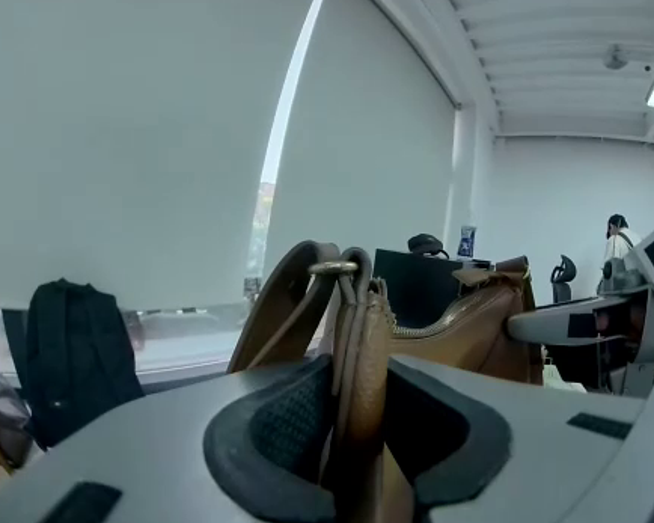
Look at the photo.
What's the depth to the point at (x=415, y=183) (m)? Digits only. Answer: 1.495
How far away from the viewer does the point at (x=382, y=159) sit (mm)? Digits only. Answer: 1207
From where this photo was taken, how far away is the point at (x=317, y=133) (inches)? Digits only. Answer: 35.2
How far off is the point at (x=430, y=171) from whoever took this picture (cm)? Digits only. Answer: 163.0
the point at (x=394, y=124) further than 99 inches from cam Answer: No.
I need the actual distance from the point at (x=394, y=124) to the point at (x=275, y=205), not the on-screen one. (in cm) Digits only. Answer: 95.4
